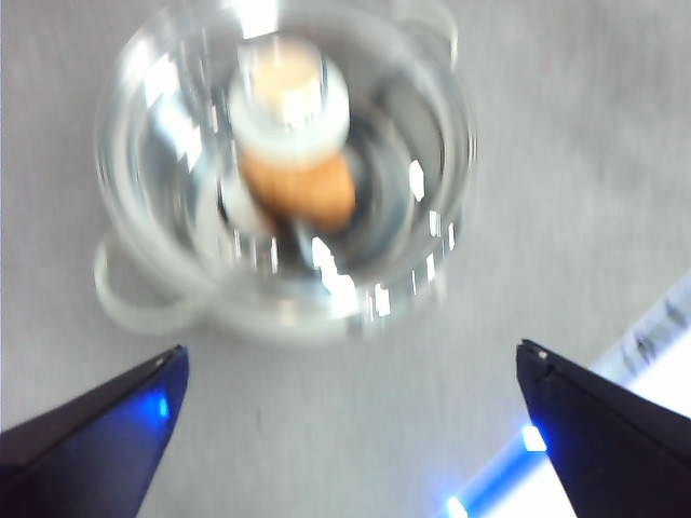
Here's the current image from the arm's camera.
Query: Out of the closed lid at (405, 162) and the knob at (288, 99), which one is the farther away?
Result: The closed lid is further.
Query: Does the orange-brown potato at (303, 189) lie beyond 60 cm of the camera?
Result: no
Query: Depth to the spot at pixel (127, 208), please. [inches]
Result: About 11.9 in from the camera.
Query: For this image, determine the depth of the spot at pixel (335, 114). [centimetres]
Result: Its depth is about 28.6 cm.
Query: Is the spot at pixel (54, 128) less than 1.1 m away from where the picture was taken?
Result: yes
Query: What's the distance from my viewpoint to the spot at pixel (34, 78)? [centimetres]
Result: Somewhere near 47.5 cm.
